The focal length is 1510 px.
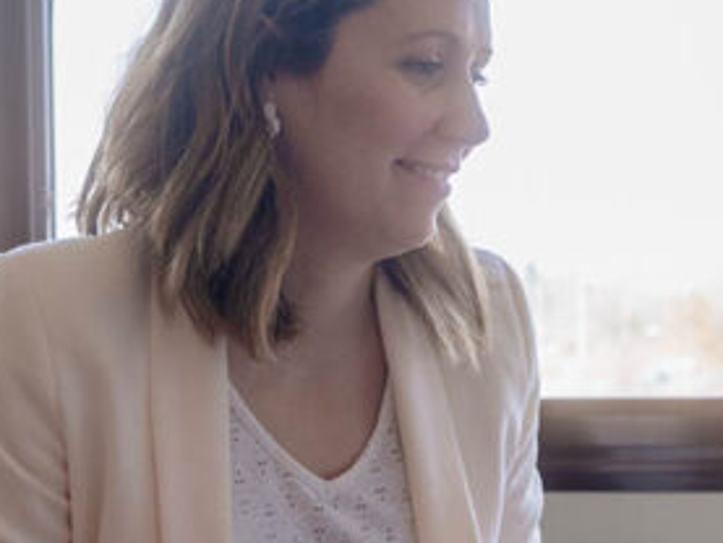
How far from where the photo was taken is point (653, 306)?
2304 millimetres

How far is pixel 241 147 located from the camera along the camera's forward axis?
162cm

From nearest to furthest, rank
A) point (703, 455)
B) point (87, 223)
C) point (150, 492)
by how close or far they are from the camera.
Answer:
point (150, 492) < point (87, 223) < point (703, 455)

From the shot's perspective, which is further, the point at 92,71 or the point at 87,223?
the point at 92,71

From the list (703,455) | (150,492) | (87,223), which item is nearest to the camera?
(150,492)

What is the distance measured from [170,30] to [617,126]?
0.89 meters

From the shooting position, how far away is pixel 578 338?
2314mm

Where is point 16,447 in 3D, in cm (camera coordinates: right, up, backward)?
(-31, -16, -139)

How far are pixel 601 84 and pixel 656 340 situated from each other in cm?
40

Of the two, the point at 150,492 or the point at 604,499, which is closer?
the point at 150,492

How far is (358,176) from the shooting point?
1.61 meters

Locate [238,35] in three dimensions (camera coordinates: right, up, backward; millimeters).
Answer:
(-128, 247, -1613)

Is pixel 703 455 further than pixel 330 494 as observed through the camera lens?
Yes

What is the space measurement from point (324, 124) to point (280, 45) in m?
0.09

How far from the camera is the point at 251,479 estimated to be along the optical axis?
1.49 meters

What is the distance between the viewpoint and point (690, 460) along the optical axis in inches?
86.6

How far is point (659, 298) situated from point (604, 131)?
0.89 feet

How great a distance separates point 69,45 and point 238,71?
90 cm

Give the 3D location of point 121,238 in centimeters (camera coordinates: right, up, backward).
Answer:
(-24, 3, -157)

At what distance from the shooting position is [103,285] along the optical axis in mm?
1497

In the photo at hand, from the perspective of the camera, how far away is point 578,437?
7.27 feet

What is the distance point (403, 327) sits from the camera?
1610 mm

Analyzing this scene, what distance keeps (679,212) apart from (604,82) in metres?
0.23
